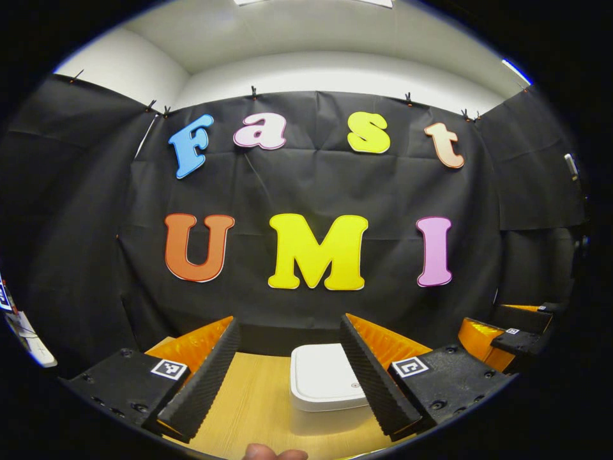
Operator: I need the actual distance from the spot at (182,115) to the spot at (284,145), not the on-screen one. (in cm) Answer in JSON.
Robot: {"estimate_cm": 56.6}
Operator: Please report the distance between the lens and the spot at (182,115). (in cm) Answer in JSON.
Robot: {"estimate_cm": 70.4}
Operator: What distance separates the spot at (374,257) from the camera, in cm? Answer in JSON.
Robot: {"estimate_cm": 70.0}
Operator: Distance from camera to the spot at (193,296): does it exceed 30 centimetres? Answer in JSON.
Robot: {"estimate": true}
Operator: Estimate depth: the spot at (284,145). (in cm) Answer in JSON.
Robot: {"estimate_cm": 72.9}
